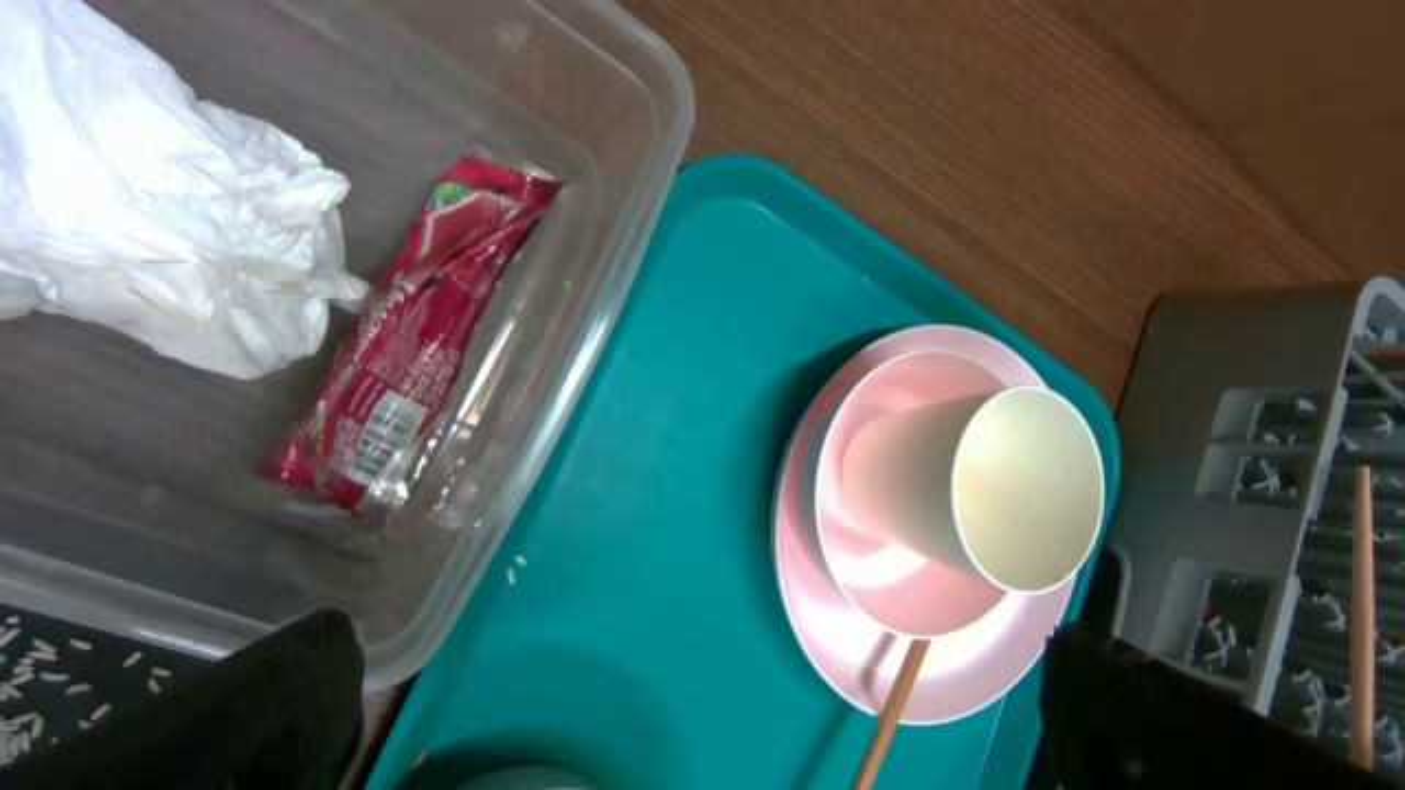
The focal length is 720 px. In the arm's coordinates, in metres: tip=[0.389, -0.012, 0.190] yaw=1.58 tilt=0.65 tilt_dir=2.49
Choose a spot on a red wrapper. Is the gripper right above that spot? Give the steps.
Red wrapper: at (391, 374)
Going straight down, the gripper lands at: (488, 503)
Error right in the image ~ -0.035 m
Error up in the image ~ 0.046 m
Image right, in the arm's axes = (cos(yaw), sin(yaw)) = (cos(1.58), sin(1.58)) = (-0.009, 1.000)
Image up, in the arm's axes = (-sin(yaw), cos(yaw)) = (-1.000, -0.009)
Move = error right * image right + error up * image up = -0.035 * (-0.009, 1.000) + 0.046 * (-1.000, -0.009) = (-0.046, -0.035) m
Goal = tip + move = (0.389, -0.012) + (-0.046, -0.035) = (0.343, -0.047) m
Length of the move = sqrt((-0.046)**2 + (-0.035)**2) = 0.058 m
Lined up (within 0.02 m)? 0.058 >= 0.02, so no
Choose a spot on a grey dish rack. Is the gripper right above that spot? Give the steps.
Grey dish rack: at (1265, 385)
Going straight down, the gripper lands at: (488, 503)
Error right in the image ~ 0.370 m
Error up in the image ~ 0.054 m
Image right, in the arm's axes = (cos(yaw), sin(yaw)) = (cos(1.58), sin(1.58)) = (-0.009, 1.000)
Image up, in the arm's axes = (-sin(yaw), cos(yaw)) = (-1.000, -0.009)
Move = error right * image right + error up * image up = 0.370 * (-0.009, 1.000) + 0.054 * (-1.000, -0.009) = (-0.057, 0.370) m
Goal = tip + move = (0.389, -0.012) + (-0.057, 0.370) = (0.332, 0.358) m
Length of the move = sqrt((-0.057)**2 + 0.370**2) = 0.374 m
Lined up (within 0.02 m)? 0.374 >= 0.02, so no
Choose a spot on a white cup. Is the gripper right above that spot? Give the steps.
White cup: at (969, 470)
Going straight down, the gripper lands at: (488, 503)
Error right in the image ~ 0.153 m
Error up in the image ~ 0.015 m
Image right, in the arm's axes = (cos(yaw), sin(yaw)) = (cos(1.58), sin(1.58)) = (-0.009, 1.000)
Image up, in the arm's axes = (-sin(yaw), cos(yaw)) = (-1.000, -0.009)
Move = error right * image right + error up * image up = 0.153 * (-0.009, 1.000) + 0.015 * (-1.000, -0.009) = (-0.016, 0.153) m
Goal = tip + move = (0.389, -0.012) + (-0.016, 0.153) = (0.373, 0.141) m
Length of the move = sqrt((-0.016)**2 + 0.153**2) = 0.154 m
Lined up (within 0.02 m)? 0.154 >= 0.02, so no
